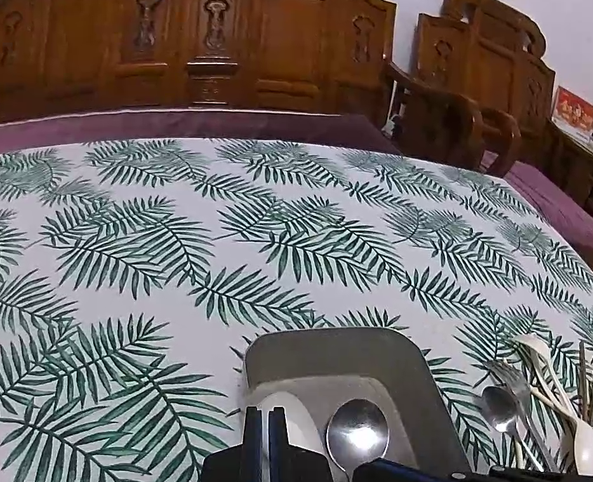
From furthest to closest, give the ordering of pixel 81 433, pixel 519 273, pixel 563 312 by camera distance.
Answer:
pixel 519 273
pixel 563 312
pixel 81 433

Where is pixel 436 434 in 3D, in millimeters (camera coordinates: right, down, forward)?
(95, 122, 221)

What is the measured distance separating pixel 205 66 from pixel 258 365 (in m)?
1.162

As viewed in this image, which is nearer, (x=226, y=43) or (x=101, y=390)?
(x=101, y=390)

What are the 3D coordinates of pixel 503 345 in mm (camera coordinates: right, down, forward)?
(217, 97, 355)

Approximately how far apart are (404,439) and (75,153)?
611mm

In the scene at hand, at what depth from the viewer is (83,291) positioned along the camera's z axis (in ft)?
1.035

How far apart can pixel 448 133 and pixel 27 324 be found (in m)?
0.954

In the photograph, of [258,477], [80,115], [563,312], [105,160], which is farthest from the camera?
[80,115]

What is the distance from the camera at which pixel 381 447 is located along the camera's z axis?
0.744ft

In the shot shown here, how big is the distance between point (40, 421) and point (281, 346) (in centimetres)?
18.0

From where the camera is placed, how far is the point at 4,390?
0.709ft

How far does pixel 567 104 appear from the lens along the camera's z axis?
4.688 feet

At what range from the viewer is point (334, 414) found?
0.790 feet

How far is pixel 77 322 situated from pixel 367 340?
0.770ft

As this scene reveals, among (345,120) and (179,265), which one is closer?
(179,265)

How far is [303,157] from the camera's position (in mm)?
636

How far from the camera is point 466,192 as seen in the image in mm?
670

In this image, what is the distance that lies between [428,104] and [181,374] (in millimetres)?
1000

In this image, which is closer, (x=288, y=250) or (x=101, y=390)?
(x=101, y=390)

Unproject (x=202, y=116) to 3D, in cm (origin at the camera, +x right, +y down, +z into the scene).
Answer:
(-27.0, -38.0, 110.5)

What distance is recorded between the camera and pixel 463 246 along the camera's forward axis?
50.0 centimetres

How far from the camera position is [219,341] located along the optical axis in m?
0.298
